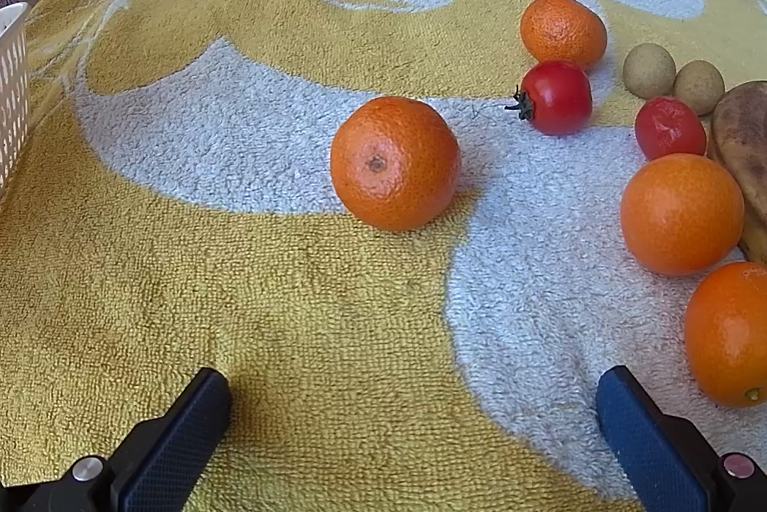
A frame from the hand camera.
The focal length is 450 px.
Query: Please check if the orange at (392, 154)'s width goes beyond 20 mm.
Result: Yes.
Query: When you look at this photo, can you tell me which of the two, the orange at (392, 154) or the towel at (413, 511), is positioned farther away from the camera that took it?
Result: orange
